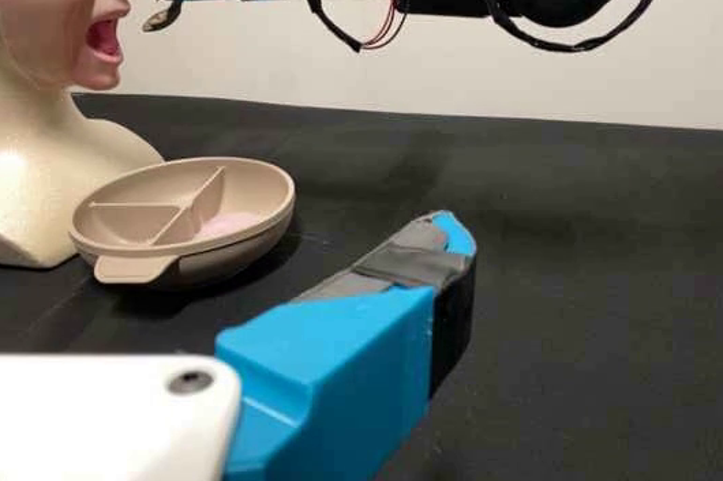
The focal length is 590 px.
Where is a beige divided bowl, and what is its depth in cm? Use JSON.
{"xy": [173, 224], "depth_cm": 44.9}
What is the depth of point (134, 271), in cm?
39.0
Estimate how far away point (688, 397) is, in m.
0.330
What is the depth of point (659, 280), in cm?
41.9
